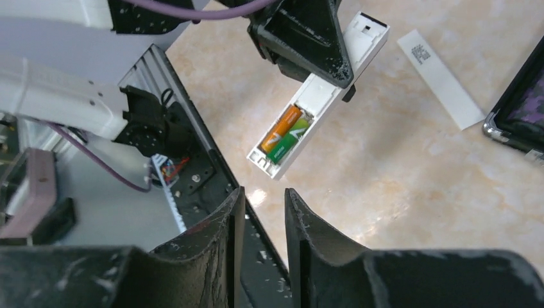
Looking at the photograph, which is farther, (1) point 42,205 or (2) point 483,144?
(1) point 42,205

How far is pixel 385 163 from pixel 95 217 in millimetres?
613

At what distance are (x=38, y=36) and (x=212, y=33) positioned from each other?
34.6cm

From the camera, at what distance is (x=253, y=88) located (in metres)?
0.49

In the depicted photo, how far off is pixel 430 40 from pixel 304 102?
25.9 cm

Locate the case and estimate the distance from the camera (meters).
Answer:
(519,96), 0.278 meters

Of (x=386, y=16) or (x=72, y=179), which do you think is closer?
(x=386, y=16)

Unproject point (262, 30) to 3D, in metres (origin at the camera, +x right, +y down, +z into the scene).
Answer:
(-0.008, -0.098, 0.215)

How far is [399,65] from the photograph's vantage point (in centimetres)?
37.5

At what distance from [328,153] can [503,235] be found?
21.1cm

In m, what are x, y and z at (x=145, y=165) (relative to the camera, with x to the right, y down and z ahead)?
(-0.261, 0.019, 0.571)

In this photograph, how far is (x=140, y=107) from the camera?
0.41 m

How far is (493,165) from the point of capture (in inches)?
11.79

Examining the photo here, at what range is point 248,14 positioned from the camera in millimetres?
221

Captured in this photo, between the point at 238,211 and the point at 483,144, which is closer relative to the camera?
the point at 238,211

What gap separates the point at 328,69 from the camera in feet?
0.69

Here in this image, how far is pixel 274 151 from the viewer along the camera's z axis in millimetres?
215

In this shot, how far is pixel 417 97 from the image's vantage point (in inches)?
13.96
